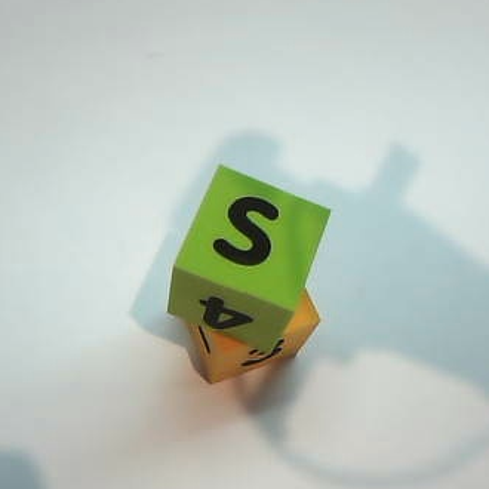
> open gripper how much for the block seen at x=248, y=249?
[A] 23 mm
[B] 110 mm
[C] 11 mm
[D] 51 mm
D
